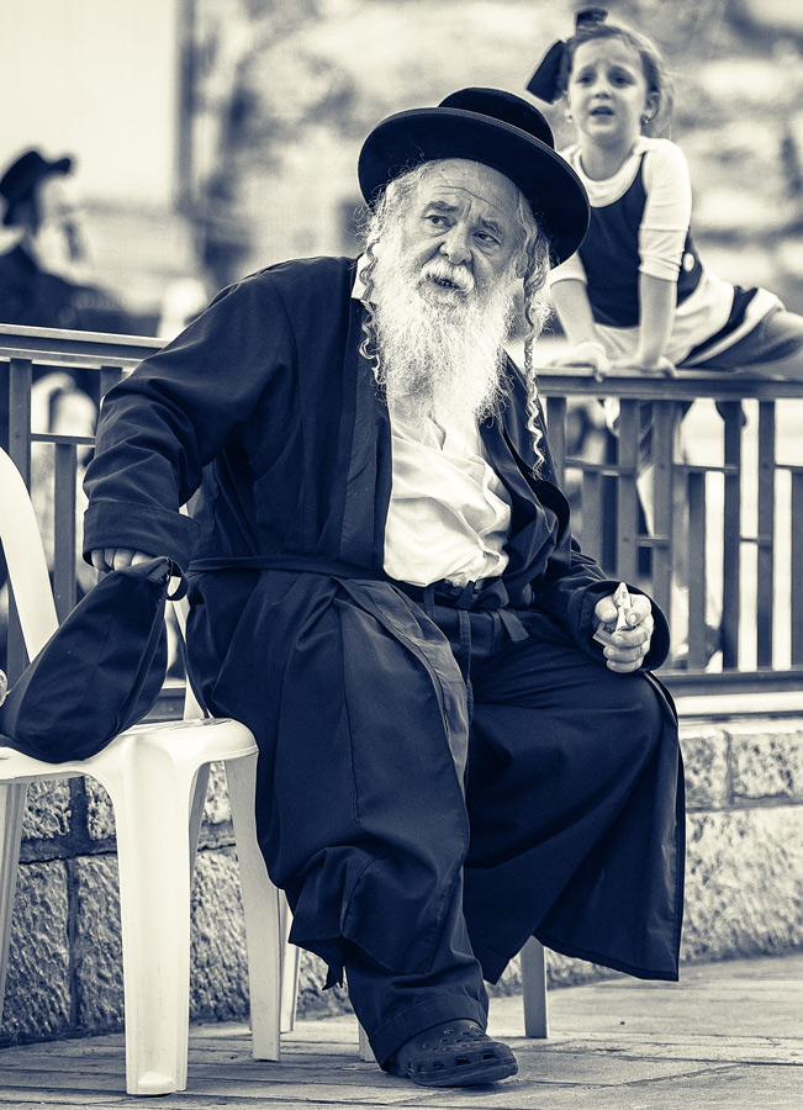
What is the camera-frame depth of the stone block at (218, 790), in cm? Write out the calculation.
Edge pixels: (217, 764), (217, 824)
Physical size parallel to the image plane ≈ 14.6 cm
Size in the image = 824 - 764 = 60 px
Focal length ≈ 3380 px
Depth = focal length · physical size / size in the image = 3380 · 14.6 / 60 = 822.5 cm
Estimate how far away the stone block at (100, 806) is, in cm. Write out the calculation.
Edge pixels: (93, 779), (95, 841)
Physical size parallel to the image plane ≈ 14.1 cm
Size in the image = √((95 - 93)² + (841 - 779)²) = 62 px
Depth = focal length · physical size / size in the image = 3380 · 14.1 / 62 = 768.7 cm
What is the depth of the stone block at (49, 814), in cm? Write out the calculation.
Edge pixels: (46, 781), (46, 840)
Physical size parallel to the image plane ≈ 13.1 cm
Size in the image = 840 - 781 = 59 px
Depth = focal length · physical size / size in the image = 3380 · 13.1 / 59 = 750.5 cm
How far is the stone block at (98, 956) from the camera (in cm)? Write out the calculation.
Edge pixels: (93, 855), (99, 1034)
Physical size parallel to the image plane ≈ 40.0 cm
Size in the image = √((99 - 93)² + (1034 - 855)²) = 179 px
Depth = focal length · physical size / size in the image = 3380 · 40.0 / 179 = 755.3 cm
